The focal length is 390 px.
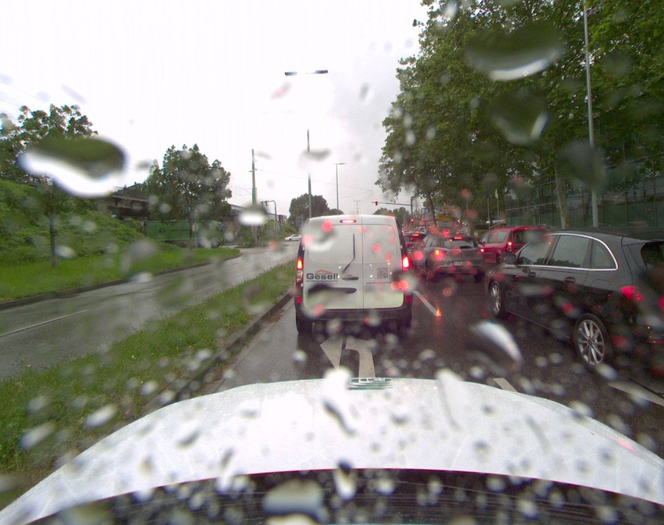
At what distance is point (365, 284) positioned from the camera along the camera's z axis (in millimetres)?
5599

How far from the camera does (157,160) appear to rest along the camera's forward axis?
32385 mm

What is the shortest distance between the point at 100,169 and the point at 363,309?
1792 cm

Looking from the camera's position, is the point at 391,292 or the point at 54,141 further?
the point at 54,141

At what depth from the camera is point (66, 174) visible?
17110mm

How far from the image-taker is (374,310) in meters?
5.55

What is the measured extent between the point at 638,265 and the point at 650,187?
26559mm

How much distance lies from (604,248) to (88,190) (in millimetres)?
22883

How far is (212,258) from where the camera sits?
2707cm

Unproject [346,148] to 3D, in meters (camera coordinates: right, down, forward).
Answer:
(0.22, -1.59, 5.47)

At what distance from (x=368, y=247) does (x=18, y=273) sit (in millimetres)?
18076

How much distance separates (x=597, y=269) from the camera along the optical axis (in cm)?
411

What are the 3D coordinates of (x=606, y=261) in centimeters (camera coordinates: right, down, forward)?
(289, -1, 399)

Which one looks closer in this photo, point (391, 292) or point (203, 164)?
point (391, 292)

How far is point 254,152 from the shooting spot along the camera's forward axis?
52866 millimetres

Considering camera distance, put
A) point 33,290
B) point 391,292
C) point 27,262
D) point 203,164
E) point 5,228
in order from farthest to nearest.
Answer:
point 203,164 → point 5,228 → point 27,262 → point 33,290 → point 391,292

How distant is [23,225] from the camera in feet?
81.2

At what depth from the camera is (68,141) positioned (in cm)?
1977

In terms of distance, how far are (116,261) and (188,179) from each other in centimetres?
1020

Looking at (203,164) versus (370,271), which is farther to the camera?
(203,164)

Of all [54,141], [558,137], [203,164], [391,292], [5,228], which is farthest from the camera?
[203,164]

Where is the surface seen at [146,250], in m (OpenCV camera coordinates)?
(-13.99, -1.02, 30.94)

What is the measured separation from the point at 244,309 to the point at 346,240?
254 cm
